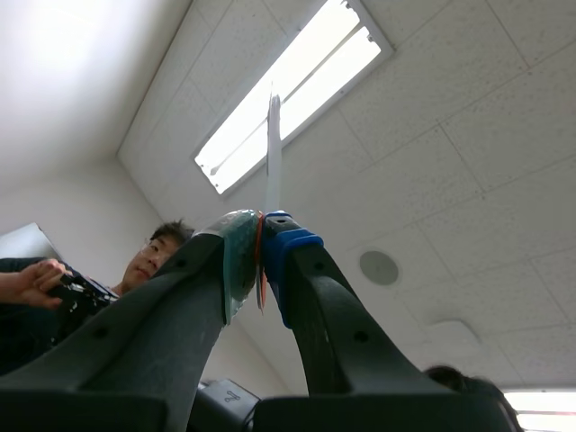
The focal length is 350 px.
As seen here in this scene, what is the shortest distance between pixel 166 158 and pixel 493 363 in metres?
2.025

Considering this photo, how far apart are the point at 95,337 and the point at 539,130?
1220 mm

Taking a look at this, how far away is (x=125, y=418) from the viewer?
42 millimetres

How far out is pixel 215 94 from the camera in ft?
5.540

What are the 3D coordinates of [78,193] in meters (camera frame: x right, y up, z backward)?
(-1.398, 0.136, -2.268)

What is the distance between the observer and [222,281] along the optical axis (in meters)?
0.098

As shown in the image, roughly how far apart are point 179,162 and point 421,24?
1.528 meters

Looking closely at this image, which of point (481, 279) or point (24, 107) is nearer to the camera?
point (481, 279)

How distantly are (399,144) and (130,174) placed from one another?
6.530 feet

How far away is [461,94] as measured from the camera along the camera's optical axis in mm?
1070

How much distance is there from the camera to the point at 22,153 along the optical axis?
5.912 ft

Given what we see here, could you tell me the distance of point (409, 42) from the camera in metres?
1.087

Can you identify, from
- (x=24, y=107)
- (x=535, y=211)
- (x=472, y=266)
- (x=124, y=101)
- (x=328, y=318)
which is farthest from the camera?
(x=124, y=101)

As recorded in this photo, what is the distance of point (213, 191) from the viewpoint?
2.034 meters

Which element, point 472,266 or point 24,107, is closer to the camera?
point 472,266

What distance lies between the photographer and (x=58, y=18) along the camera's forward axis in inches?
48.29

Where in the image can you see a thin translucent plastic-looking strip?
(274, 143)

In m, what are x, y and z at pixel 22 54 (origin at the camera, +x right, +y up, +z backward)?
(-0.991, 0.583, -1.267)
